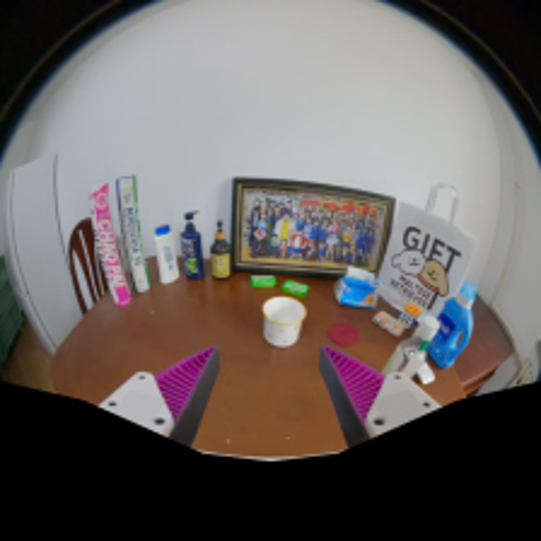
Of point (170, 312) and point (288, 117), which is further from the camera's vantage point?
point (288, 117)

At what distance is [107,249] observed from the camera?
471 millimetres

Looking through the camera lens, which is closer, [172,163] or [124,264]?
[172,163]

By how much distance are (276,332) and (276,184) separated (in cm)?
47.7

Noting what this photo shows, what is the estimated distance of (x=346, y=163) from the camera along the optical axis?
26.56 inches

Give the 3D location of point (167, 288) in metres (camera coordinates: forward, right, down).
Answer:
(0.657, -0.354, 0.066)

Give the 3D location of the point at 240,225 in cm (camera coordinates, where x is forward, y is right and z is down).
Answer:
(73.1, -11.2, -15.4)

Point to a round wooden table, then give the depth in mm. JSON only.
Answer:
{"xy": [146, 339], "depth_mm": 455}

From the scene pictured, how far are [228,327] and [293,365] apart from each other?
0.199m

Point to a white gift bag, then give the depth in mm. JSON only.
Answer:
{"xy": [431, 257], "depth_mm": 503}

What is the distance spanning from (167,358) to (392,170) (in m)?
0.973

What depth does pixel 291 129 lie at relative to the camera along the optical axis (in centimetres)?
62.8

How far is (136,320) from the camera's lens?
19.91 inches

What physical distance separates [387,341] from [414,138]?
2.637ft

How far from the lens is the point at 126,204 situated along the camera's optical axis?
0.500 meters

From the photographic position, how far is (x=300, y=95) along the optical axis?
56.2 centimetres

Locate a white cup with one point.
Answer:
[283,320]

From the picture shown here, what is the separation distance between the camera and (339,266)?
0.780 m

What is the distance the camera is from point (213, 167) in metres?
0.694
